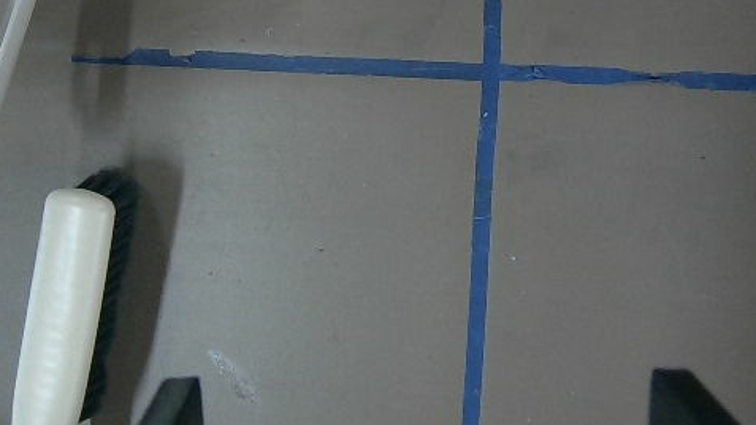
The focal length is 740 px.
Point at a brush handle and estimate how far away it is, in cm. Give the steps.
Pixel: (75, 237)
Endpoints: (23, 344), (90, 355)
Apparent span = √((90 − 23)² + (355 − 344)²) = 68 px
True span ≈ 3.5 cm
Depth = focal length × true span ÷ apparent span = 740 × 3.5 ÷ 68 = 38.1 cm
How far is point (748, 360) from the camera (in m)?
0.418
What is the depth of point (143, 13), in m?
0.440
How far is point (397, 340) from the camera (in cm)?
43.3
